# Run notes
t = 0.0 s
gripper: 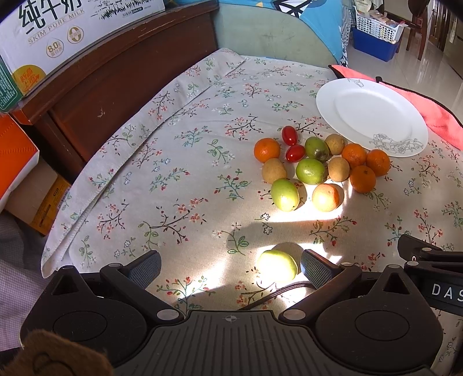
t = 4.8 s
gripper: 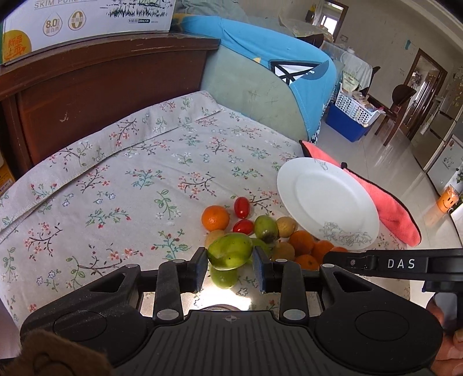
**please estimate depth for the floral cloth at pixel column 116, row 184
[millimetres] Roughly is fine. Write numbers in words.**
Two hundred fifty-nine millimetres

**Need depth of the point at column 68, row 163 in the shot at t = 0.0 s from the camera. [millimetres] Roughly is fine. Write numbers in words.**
Two hundred ninety-four millimetres

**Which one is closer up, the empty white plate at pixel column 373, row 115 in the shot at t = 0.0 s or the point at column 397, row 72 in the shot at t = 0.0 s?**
The empty white plate at pixel column 373, row 115 in the shot at t = 0.0 s

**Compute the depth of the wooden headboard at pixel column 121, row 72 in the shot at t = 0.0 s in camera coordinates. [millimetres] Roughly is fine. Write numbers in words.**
Two hundred sixty-two millimetres

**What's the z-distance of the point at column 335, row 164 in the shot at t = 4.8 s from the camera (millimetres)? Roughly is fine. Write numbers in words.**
Four hundred twenty-one millimetres

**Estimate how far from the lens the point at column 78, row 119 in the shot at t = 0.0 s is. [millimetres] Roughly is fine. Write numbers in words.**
Two hundred thirty-two millimetres

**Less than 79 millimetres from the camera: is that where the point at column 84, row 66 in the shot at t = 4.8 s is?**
No

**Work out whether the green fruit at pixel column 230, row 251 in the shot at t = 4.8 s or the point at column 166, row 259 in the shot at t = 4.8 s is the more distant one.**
The point at column 166, row 259 in the shot at t = 4.8 s

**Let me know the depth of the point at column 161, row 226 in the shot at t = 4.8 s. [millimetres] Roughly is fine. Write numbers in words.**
Two hundred thirty-seven millimetres

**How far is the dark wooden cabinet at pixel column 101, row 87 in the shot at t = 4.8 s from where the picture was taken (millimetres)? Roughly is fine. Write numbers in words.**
Two hundred forty-two millimetres

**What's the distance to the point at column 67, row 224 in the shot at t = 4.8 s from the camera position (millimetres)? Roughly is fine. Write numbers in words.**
One hundred ninety-seven millimetres

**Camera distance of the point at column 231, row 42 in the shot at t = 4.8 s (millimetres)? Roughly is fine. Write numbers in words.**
Four hundred twenty millimetres

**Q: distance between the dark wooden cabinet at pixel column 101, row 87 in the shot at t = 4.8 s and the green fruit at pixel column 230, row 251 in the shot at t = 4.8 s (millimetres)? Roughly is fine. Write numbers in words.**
Two hundred ninety-two millimetres

